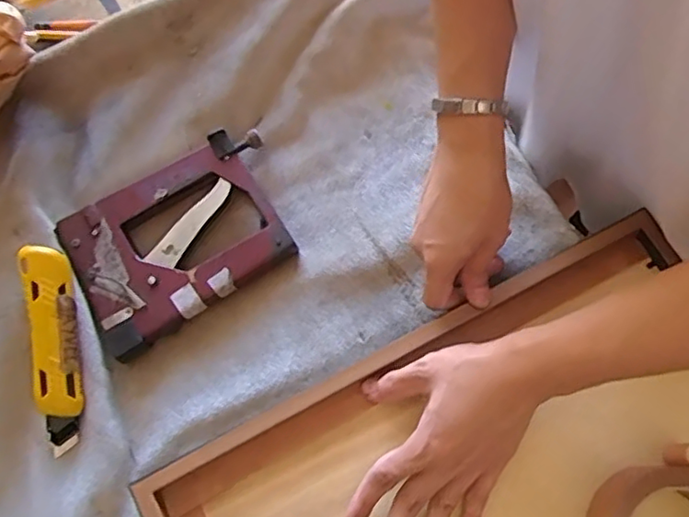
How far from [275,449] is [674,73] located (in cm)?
36.4

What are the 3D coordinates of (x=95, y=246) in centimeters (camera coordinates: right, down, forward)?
(-19.9, -1.0, 50.5)

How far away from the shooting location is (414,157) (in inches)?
20.79

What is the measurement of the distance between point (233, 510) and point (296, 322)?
14.6 cm

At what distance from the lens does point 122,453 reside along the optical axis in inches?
18.70

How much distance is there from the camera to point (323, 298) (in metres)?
0.498

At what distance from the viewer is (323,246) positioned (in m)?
0.513

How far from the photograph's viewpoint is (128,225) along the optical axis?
51.1 cm

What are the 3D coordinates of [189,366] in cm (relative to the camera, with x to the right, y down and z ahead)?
(-12.2, 8.5, 49.2)

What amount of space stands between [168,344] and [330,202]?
0.175 meters

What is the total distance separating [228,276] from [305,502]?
18.3 cm

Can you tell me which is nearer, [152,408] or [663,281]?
[663,281]

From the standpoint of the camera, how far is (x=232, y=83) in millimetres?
544

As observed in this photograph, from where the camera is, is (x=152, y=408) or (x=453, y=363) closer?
(x=453, y=363)

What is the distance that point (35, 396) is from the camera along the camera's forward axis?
470 mm

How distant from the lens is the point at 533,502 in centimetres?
43.4

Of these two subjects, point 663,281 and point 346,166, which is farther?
point 346,166

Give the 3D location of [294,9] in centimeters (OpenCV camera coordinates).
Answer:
(-4.4, -22.3, 55.2)

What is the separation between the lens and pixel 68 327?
1.565 feet

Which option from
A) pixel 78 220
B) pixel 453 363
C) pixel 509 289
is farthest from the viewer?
pixel 78 220

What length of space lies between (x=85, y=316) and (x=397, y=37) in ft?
1.183

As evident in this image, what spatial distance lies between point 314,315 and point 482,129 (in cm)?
20.0

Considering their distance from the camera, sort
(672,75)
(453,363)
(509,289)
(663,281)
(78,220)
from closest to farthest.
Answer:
(672,75) → (663,281) → (453,363) → (509,289) → (78,220)
